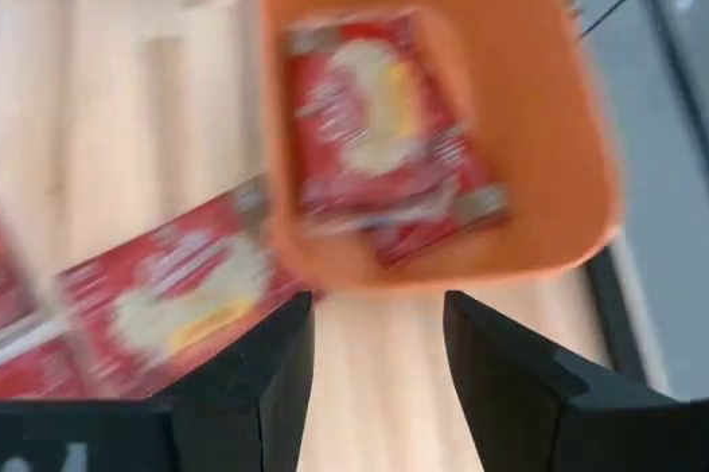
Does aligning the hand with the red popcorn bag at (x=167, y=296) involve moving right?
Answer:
No.
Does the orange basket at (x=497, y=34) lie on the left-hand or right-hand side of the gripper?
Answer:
right
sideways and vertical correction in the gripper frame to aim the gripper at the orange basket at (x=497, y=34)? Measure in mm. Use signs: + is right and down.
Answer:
(103, -81)
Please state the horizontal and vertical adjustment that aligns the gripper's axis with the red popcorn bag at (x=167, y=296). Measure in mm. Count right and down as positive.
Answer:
(-135, 96)
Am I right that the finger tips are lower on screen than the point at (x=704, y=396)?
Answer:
No.
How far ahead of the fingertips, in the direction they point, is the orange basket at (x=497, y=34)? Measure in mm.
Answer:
256
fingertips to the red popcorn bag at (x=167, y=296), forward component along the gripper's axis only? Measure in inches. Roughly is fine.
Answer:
7
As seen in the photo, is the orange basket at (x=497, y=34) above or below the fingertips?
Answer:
Above.
